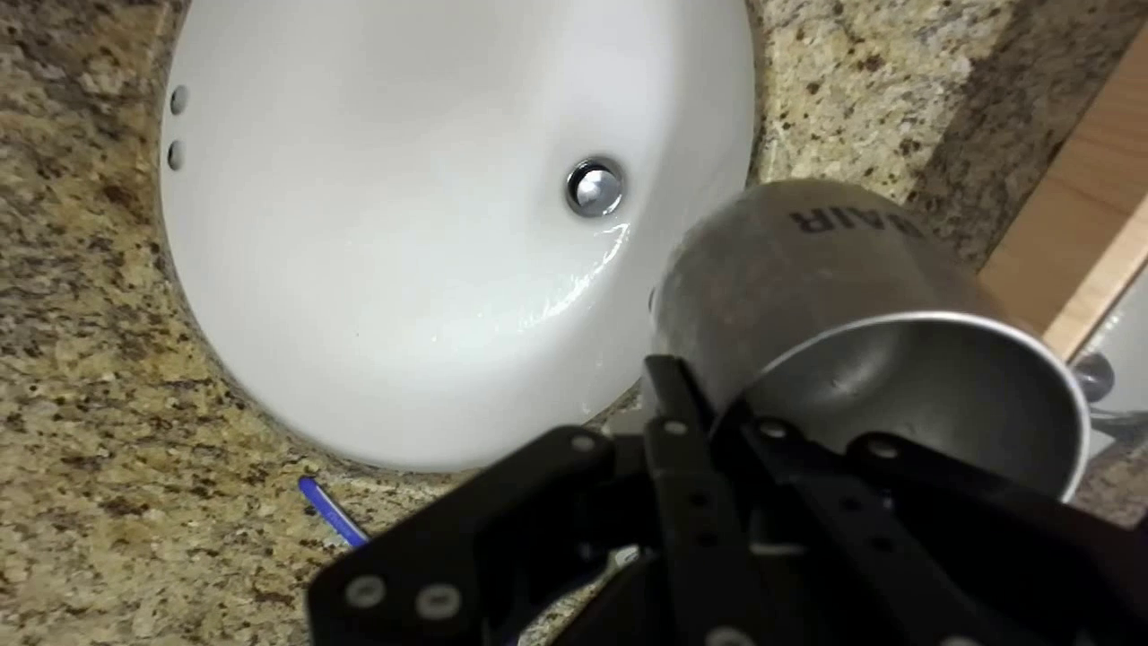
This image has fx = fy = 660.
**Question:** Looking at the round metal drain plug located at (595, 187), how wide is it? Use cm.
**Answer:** ~5.0 cm.

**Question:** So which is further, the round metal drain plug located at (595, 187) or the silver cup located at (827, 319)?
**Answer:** The round metal drain plug.

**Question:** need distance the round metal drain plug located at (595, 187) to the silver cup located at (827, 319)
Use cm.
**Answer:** ~44.0 cm.

